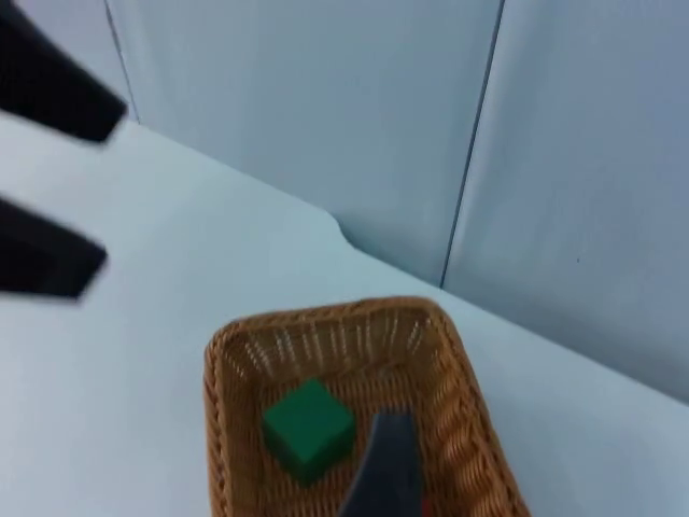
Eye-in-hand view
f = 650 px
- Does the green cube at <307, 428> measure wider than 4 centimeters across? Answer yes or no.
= yes
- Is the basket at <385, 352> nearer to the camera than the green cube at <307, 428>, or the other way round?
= green cube
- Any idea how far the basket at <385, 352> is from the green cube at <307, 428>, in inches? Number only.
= 4.5
